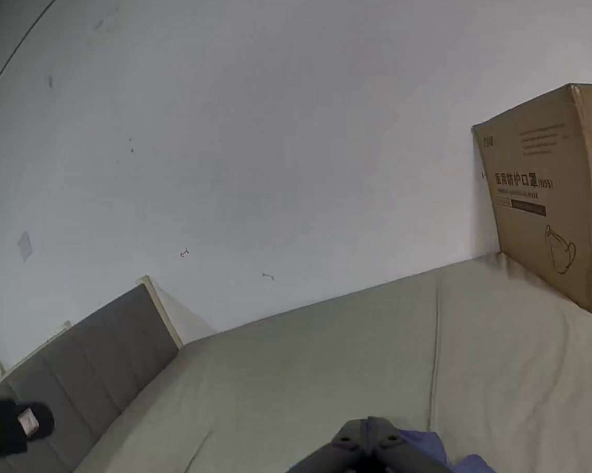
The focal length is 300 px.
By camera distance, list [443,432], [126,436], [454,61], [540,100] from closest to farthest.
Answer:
[443,432]
[540,100]
[126,436]
[454,61]

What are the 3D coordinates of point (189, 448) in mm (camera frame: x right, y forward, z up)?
(-272, 534, -455)

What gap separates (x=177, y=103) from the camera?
1184mm

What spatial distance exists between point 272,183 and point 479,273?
0.823m

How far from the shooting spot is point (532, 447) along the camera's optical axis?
0.739 feet

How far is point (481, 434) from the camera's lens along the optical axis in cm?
29.3

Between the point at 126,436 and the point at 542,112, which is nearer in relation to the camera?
the point at 542,112

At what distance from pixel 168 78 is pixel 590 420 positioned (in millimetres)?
1685

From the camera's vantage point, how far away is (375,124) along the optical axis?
102.4 centimetres

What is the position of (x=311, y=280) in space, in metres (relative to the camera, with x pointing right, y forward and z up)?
(0.059, 1.182, -0.177)

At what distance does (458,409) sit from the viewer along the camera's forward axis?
361 millimetres

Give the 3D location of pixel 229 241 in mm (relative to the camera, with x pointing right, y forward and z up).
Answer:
(-277, 1235, -13)

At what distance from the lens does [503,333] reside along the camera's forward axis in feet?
1.620

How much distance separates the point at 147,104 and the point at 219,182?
56.2 cm

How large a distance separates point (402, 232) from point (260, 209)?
555mm

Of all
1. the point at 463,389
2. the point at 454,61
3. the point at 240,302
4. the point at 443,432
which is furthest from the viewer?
the point at 240,302

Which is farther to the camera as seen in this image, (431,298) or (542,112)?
(431,298)

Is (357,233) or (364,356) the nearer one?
(364,356)

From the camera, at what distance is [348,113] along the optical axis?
103.9 cm

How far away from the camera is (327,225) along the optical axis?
44.49 inches

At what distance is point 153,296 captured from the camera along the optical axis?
1340 millimetres

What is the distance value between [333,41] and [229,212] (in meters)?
0.778

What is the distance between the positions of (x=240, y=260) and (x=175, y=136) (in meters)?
0.616
